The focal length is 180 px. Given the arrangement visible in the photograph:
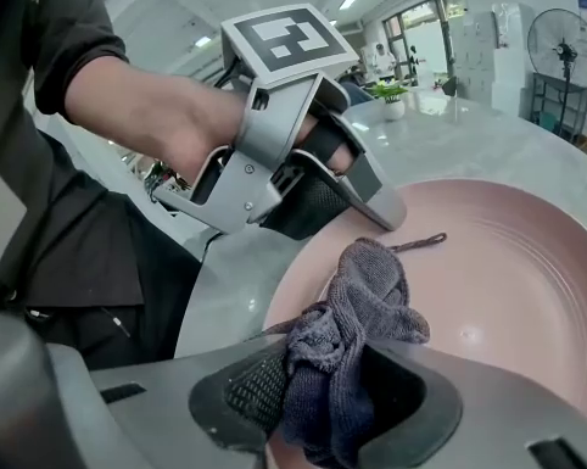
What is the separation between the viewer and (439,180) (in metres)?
0.130

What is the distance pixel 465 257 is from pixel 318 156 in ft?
0.476

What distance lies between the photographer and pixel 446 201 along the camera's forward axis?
0.429 feet

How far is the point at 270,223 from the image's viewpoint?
0.167 meters

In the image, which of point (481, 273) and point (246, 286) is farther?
point (246, 286)

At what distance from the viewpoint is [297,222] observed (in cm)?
16.4

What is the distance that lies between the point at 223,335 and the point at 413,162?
0.322m

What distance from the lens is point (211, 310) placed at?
0.198 metres

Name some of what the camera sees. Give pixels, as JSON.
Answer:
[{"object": "dark cloth", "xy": [359, 300]}]

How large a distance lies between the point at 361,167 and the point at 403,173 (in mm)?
138

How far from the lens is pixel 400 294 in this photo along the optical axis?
0.315ft

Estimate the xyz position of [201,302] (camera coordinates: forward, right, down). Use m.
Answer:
(0.214, -0.116, 0.082)

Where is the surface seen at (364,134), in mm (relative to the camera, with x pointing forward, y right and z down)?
(365, 151, -227)

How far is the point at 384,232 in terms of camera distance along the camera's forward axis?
152mm

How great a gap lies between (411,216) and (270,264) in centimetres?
15.3

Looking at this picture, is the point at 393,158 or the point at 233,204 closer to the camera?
the point at 233,204

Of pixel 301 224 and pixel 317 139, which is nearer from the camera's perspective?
pixel 317 139

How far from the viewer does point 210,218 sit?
0.140 metres
